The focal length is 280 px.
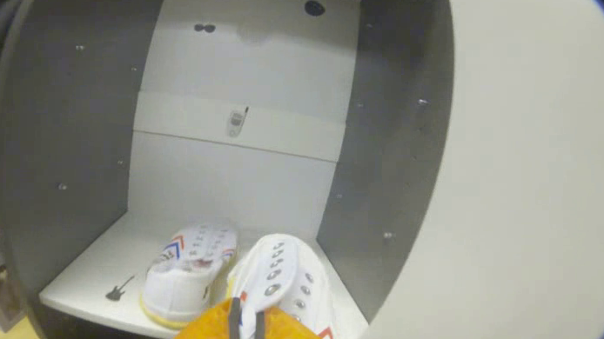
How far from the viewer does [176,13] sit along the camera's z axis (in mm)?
378

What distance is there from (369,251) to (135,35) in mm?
444

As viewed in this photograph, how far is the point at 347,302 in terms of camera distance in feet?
0.973

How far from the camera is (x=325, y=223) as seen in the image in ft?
1.497

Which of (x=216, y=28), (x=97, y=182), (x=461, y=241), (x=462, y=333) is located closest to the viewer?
(x=462, y=333)

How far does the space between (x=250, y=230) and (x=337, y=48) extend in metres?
0.387

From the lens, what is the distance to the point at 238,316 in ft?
0.380

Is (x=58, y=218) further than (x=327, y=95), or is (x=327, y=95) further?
(x=327, y=95)

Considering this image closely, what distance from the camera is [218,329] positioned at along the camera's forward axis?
0.331 ft

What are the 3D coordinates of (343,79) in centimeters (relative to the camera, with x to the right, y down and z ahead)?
(7.4, -17.2, 45.6)

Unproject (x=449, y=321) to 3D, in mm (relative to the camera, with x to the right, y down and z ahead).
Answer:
(108, 113, 149)

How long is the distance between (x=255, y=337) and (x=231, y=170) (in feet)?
1.204

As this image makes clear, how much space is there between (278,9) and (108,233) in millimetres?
491

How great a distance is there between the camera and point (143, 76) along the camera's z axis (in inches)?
15.12

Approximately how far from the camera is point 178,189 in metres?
0.431

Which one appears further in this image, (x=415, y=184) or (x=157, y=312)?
(x=415, y=184)

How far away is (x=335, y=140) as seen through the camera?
0.467 m
